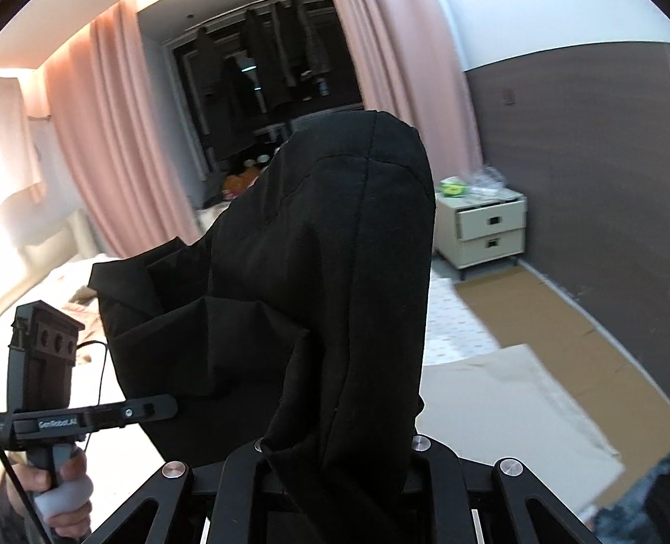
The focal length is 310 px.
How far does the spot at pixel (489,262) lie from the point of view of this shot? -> 1.548 meters
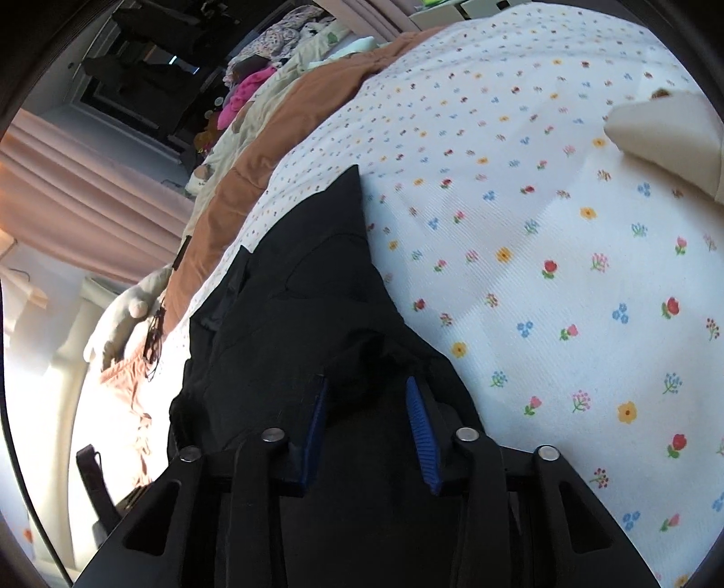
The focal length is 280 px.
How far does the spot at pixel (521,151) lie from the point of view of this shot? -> 0.124 meters
